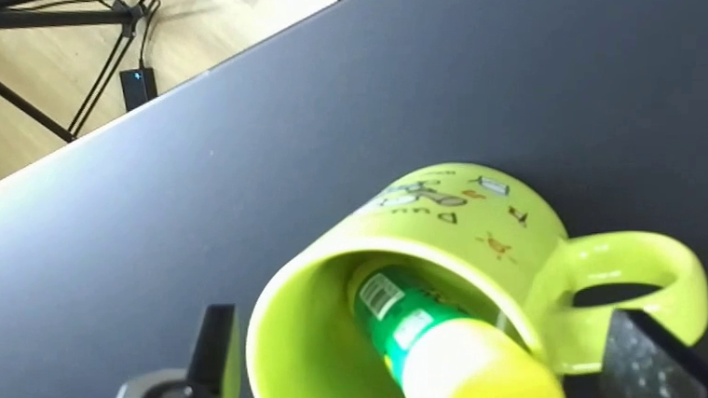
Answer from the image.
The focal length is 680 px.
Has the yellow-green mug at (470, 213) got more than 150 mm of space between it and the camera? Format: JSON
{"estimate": true}
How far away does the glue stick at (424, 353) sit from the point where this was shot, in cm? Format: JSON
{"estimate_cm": 17.2}
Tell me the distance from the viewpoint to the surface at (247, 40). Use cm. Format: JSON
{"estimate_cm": 113.2}
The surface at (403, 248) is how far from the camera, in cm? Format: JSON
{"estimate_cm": 16.9}
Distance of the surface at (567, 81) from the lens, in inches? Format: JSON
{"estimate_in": 9.4}
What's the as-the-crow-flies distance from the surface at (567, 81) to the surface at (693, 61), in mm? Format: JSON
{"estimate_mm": 37}
